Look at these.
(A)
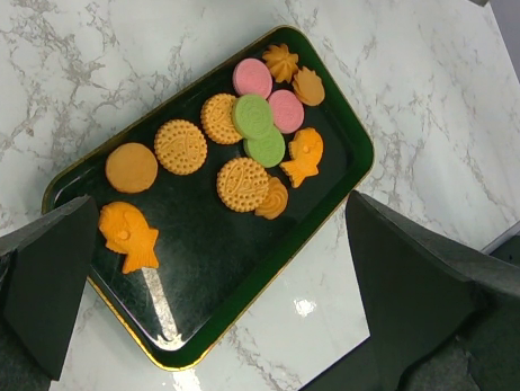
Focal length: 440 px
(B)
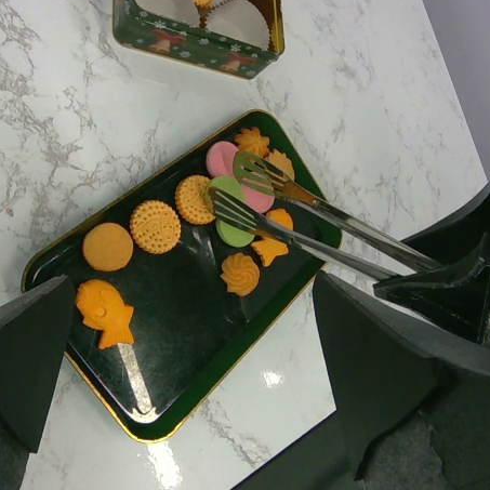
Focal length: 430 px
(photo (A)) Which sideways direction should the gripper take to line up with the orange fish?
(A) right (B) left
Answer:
(B)
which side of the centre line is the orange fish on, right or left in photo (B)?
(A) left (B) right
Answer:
(A)
